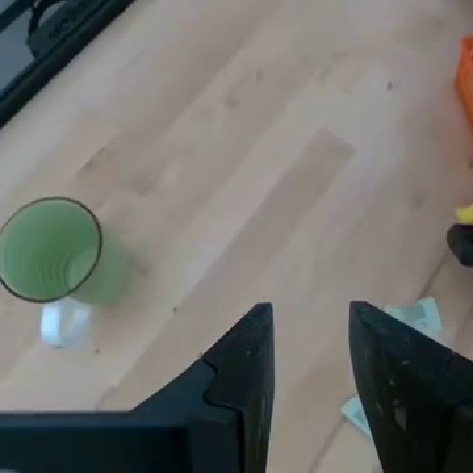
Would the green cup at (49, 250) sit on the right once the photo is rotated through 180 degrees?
Yes
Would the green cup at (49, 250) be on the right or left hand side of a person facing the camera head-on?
Right
